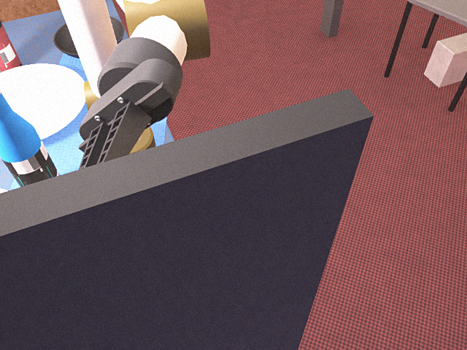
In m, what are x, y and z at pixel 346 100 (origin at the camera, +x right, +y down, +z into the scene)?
(0.051, -0.034, 0.190)

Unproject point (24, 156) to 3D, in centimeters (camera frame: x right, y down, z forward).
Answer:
(-29.5, -2.6, 59.9)

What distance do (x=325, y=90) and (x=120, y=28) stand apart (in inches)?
58.63

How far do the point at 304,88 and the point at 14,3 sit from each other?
151.5 centimetres

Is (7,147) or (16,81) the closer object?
(7,147)

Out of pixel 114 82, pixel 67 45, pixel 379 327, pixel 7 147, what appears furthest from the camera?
pixel 379 327

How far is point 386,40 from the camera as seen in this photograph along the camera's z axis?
252.3 cm

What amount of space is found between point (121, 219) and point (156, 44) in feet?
0.795

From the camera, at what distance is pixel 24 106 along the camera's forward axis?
843mm

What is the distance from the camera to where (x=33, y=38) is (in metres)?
1.004

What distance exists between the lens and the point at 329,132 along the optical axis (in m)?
0.180

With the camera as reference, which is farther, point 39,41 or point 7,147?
point 39,41

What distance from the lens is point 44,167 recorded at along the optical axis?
0.636 metres

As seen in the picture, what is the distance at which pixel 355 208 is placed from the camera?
177.0cm

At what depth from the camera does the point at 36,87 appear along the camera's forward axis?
2.880ft

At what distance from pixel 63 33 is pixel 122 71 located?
716 millimetres

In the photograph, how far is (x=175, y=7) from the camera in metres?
0.411

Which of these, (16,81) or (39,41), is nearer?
(16,81)

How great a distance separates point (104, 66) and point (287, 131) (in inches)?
9.22

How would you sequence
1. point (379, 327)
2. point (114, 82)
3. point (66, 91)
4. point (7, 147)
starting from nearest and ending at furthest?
point (114, 82) < point (7, 147) < point (66, 91) < point (379, 327)

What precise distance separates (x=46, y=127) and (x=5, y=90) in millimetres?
157

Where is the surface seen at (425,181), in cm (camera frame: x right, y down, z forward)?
(84.2, 2.7, 185.5)

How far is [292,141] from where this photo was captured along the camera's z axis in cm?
17.5
